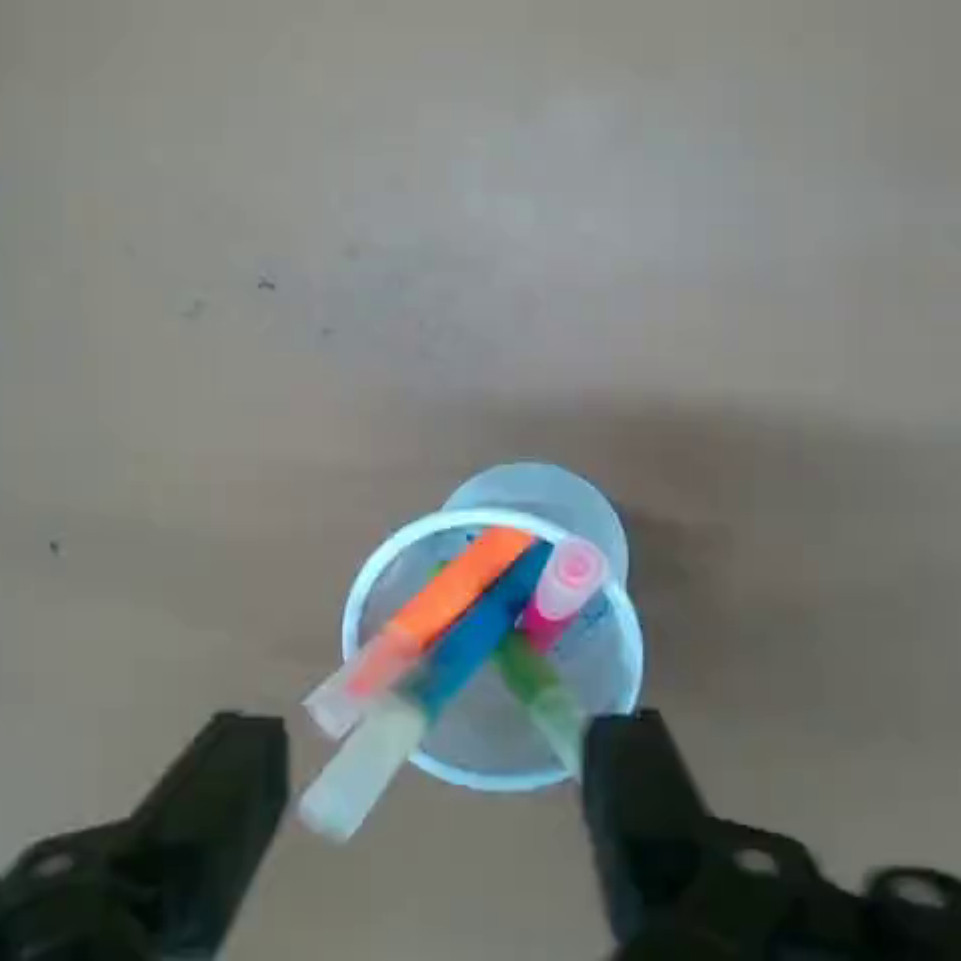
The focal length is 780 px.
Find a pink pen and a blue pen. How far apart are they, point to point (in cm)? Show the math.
Pink pen: pixel (573, 571), depth ≈ 21.9 cm
Blue pen: pixel (337, 801), depth ≈ 21.3 cm
Difference across the image ≈ 9.1 cm
Depth difference = 21.9 - 21.3 = 0.6 cm
Distance = √(difference across the image² + depth difference²) = √(9.1² + 0.6²) = 9.1 cm
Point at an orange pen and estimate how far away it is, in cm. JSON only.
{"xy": [337, 701], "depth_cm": 22.0}
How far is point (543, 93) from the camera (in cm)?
28.1
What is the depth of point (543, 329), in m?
0.299
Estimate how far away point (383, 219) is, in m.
0.300
